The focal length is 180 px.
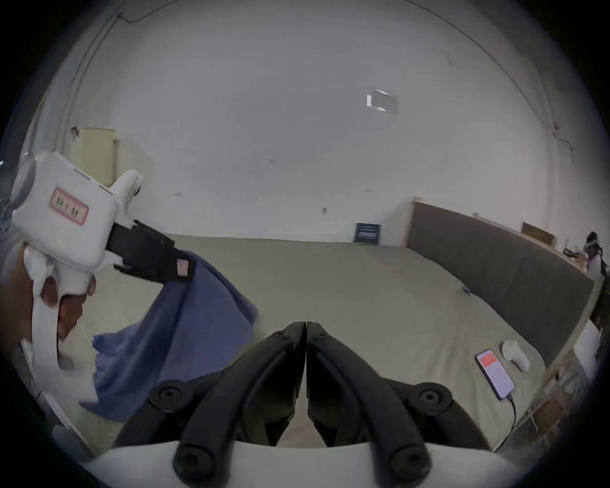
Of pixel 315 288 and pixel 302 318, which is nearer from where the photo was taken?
pixel 302 318

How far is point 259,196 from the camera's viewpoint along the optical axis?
1031mm

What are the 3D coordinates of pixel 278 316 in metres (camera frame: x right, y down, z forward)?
(-0.070, 0.189, 0.446)

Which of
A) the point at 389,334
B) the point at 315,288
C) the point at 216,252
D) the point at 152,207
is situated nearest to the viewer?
the point at 389,334

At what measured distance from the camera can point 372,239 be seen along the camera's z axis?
45.98 inches

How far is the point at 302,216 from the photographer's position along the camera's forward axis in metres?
1.089

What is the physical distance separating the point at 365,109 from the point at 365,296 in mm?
1080

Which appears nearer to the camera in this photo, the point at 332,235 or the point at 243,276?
the point at 243,276

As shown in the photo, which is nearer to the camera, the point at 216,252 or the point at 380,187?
the point at 216,252

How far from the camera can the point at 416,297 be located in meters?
0.529

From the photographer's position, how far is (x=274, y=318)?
1.435 ft

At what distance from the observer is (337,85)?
0.823 m

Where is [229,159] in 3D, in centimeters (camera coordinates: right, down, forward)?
(-45.1, -50.7, 94.4)

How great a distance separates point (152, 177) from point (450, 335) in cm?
174.1

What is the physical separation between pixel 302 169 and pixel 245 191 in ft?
1.193

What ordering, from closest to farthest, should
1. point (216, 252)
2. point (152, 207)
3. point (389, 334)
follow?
1. point (389, 334)
2. point (216, 252)
3. point (152, 207)

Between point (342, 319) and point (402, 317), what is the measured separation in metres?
0.181

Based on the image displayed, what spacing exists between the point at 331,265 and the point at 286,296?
0.297 metres

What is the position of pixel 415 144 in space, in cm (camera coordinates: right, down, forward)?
(75.6, -68.6, 96.6)

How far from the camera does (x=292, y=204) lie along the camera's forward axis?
3.482ft

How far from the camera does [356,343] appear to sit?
371 millimetres

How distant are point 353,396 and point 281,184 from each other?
1066 millimetres

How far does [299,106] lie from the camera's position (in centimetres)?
86.5
